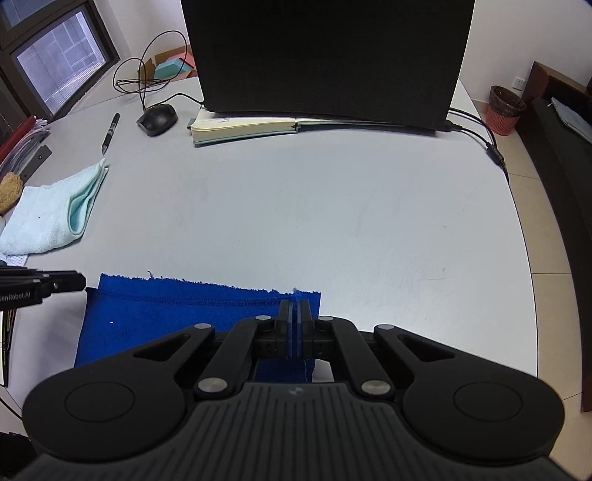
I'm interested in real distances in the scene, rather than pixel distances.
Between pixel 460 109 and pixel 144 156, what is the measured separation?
49.6 cm

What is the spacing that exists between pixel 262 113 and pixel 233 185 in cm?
11.3

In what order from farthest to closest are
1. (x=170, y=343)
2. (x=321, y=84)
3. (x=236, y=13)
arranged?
(x=321, y=84) > (x=236, y=13) > (x=170, y=343)

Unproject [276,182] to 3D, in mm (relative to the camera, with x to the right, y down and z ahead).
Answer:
(-16, -64, 301)

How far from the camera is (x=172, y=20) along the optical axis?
1170 mm

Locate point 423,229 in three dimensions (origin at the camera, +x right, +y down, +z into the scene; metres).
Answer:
(0.128, -0.011, 0.247)

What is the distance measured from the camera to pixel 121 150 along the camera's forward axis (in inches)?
15.74

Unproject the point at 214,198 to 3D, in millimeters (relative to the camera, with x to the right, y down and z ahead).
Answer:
(-87, -48, 304)

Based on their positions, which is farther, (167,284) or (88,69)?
(88,69)

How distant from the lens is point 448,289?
0.21m

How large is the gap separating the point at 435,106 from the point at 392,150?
81 mm

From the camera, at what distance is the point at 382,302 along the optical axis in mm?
220

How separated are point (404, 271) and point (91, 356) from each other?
12.95 inches

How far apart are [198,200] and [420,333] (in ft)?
0.88

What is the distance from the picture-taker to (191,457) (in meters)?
0.04

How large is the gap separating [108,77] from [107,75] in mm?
42

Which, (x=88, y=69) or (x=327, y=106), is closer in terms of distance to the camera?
(x=327, y=106)

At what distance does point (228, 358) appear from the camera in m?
0.07

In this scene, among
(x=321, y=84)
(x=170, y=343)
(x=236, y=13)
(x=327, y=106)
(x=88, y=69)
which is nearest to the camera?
(x=170, y=343)

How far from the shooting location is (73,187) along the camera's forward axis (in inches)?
14.01

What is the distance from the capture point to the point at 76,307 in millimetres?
257

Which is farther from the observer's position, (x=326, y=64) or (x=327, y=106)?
(x=327, y=106)

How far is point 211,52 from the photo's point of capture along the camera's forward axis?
25.9 centimetres
